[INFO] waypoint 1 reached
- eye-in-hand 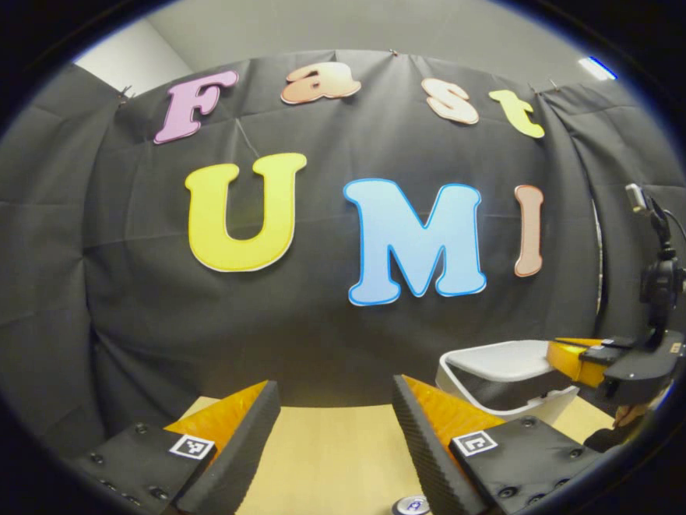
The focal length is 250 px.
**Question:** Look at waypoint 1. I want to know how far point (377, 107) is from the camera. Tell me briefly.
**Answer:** Close to 617 mm.

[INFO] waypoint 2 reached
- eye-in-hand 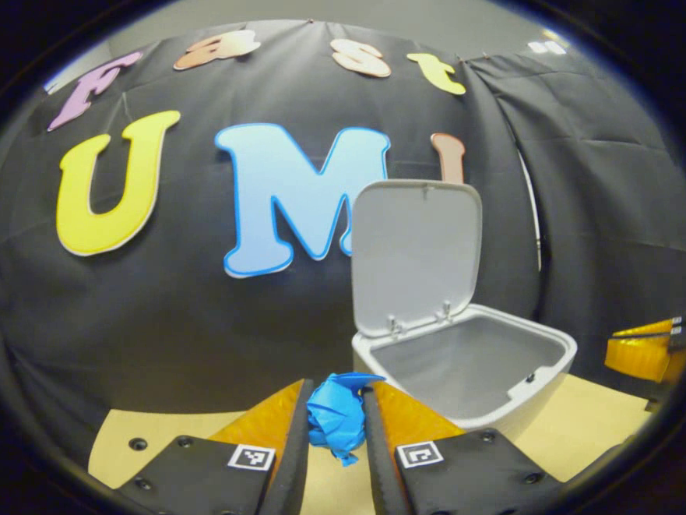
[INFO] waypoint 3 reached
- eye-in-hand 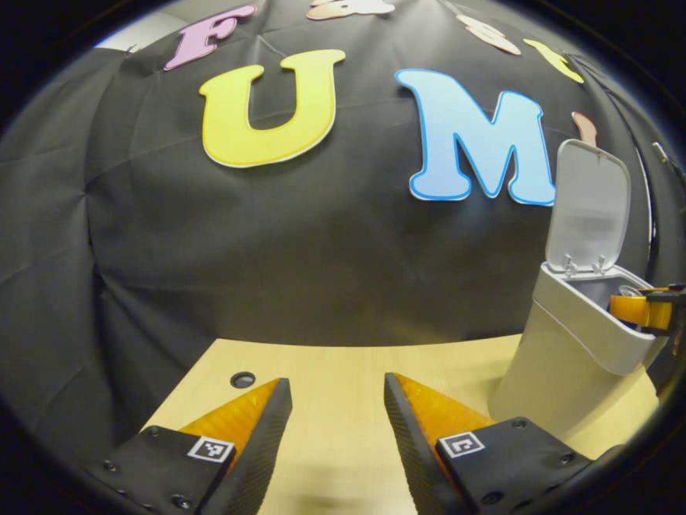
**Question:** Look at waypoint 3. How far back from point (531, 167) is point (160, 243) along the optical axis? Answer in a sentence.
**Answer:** Point (160, 243) is 114 mm farther back.

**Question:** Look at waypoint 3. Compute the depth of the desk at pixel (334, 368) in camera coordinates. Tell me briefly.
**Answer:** Looks like 490 mm.

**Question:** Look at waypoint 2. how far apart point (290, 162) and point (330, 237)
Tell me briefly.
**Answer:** 181 mm

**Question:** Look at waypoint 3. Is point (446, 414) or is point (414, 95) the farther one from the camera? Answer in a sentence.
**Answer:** My answer is point (414, 95).

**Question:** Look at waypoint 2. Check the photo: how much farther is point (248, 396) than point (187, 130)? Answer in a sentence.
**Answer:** Point (248, 396) is farther by 63 mm.

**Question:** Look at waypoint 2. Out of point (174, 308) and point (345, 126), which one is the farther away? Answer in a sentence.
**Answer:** Point (345, 126) is deeper.

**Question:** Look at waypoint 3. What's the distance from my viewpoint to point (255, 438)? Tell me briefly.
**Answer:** 70 mm, roughly.

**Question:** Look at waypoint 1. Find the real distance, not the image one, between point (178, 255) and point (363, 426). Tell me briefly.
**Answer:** 698 mm or so.

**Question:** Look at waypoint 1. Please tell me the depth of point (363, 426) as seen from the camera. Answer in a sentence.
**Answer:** That's 467 mm.

